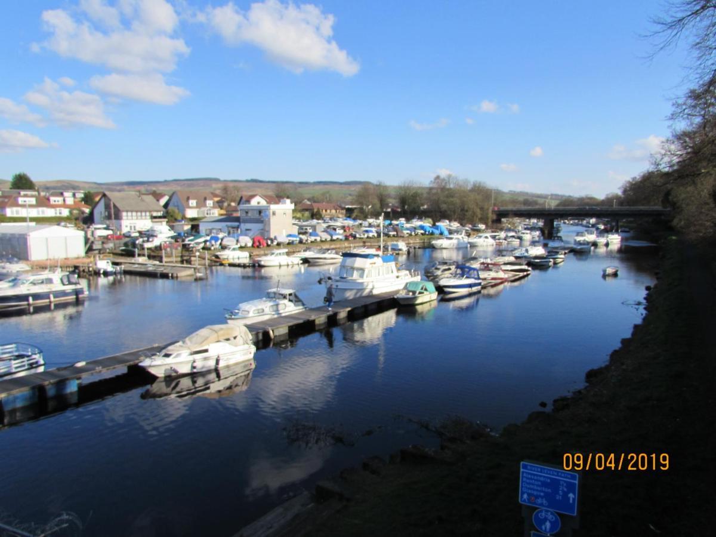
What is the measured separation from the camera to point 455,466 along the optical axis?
1073 cm

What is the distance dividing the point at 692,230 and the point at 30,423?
45.9 m

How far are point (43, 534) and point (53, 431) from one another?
5.98 m

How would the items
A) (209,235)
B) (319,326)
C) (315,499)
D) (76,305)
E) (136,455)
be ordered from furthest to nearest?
(209,235)
(76,305)
(319,326)
(136,455)
(315,499)

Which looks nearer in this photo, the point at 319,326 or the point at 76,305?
the point at 319,326

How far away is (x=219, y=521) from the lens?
11.0 m

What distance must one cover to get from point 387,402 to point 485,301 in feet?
73.0

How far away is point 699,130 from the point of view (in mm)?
21156

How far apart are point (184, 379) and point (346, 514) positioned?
12.5 metres

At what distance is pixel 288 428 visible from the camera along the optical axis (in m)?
15.3

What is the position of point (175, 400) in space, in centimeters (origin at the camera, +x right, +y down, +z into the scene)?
(-672, 487, 1812)

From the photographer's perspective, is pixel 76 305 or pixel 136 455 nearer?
pixel 136 455

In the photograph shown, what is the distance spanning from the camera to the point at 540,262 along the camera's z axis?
58719 mm

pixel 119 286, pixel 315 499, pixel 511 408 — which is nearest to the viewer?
pixel 315 499

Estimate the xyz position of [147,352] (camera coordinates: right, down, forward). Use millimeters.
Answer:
(-8926, 3583, 20875)

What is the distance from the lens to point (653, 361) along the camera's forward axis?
16.5 m

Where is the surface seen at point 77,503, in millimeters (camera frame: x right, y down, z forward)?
(-6750, 5646, 11828)

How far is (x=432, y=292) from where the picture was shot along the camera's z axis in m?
36.4

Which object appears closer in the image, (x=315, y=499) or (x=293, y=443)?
(x=315, y=499)

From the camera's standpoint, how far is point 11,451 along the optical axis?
14.3 metres

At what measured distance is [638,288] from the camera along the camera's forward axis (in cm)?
4297

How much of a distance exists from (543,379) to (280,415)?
1062 cm

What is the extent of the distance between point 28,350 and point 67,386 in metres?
3.93
